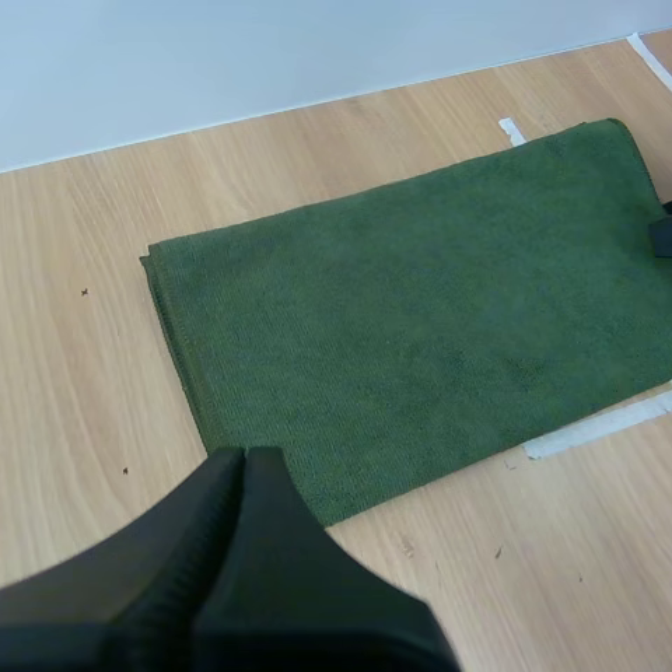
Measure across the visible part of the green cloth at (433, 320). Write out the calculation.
True size ≈ 32.4 cm
Opposite edges: (189, 402), (650, 248)
Apparent size = √((650 − 189)² + (402 − 248)²) = 486 px
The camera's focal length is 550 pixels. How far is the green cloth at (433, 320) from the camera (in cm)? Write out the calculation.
Depth = focal length × true size ÷ apparent size = 550 × 32.4 ÷ 486 = 36.7 cm
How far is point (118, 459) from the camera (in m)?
0.304
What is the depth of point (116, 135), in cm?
39.3
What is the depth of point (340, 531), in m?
0.294
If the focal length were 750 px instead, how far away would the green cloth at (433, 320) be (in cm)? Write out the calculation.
Depth = focal length × true size ÷ apparent size = 750 × 32.4 ÷ 486 = 50.0 cm
